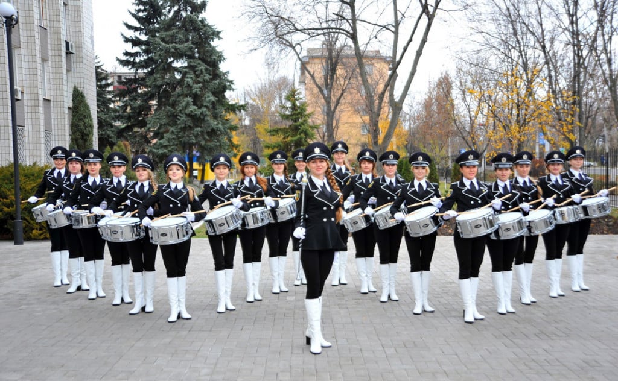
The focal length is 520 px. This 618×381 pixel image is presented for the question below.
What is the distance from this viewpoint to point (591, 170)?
22094 mm

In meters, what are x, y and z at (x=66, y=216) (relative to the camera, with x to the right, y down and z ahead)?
(-4.11, 0.45, 8.79)

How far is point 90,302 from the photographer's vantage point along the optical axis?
8.50m

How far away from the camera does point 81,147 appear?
25141 millimetres

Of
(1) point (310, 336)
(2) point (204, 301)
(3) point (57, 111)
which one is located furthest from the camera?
(3) point (57, 111)

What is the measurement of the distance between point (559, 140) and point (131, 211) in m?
24.2

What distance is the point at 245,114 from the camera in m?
54.7

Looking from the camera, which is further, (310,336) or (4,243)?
(4,243)

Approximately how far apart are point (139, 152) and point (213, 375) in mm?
36121

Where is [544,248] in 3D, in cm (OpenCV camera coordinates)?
(616, 151, 1358)

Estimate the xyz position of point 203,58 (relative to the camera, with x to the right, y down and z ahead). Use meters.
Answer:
(-7.23, -9.05, 35.53)

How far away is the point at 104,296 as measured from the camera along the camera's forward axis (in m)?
8.87

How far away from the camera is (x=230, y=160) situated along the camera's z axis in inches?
324

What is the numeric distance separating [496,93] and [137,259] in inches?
808

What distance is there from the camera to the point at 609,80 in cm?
1833

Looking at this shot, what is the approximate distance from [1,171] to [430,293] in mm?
13413

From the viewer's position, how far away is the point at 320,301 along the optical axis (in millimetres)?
6094

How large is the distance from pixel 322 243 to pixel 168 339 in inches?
94.3

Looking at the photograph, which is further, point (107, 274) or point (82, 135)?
point (82, 135)

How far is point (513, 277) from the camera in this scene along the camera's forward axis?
33.0 ft

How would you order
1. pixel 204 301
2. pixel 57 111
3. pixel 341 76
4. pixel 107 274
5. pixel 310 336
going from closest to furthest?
pixel 310 336 < pixel 204 301 < pixel 107 274 < pixel 57 111 < pixel 341 76

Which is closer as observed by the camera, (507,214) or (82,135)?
(507,214)

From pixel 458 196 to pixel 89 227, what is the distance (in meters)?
5.77
